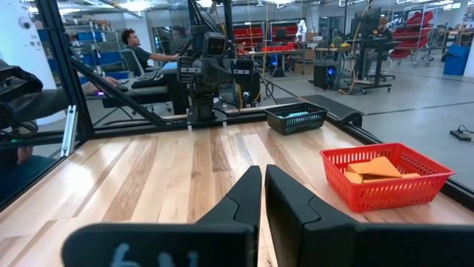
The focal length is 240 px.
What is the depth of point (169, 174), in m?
0.511
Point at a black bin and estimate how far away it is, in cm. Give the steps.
Pixel: (295, 124)
Endpoints: (268, 123), (326, 112)
Size in pixels = √((326 − 268)² + (123 − 112)²) = 59 px
True size ≈ 17.0 cm
Distance from the camera = focal length × true size ÷ size in pixels = 240 × 17.0 ÷ 59 = 69.2 cm
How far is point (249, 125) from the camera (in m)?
0.756
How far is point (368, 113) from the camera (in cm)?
311.3
